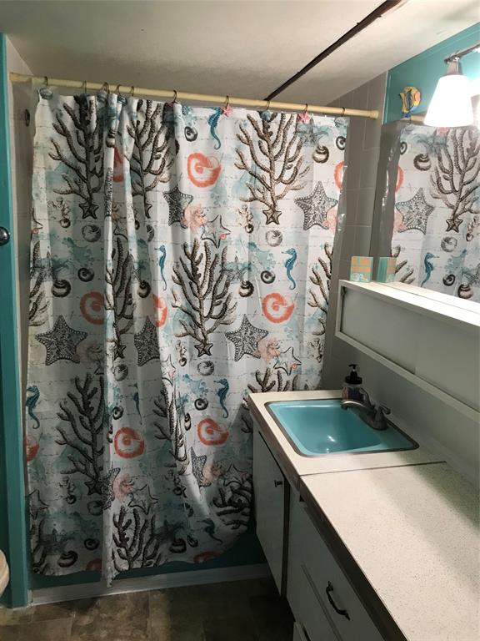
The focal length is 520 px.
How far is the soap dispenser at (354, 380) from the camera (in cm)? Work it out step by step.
Endpoints: (354, 363), (351, 400)
Actual size ~ 15.2 cm
Apparent size = sqrt((354 - 351)**2 + (400 - 363)**2) = 37 px
Distance = focal length * actual size / apparent size = 520 * 15.2 / 37 = 213.6 cm
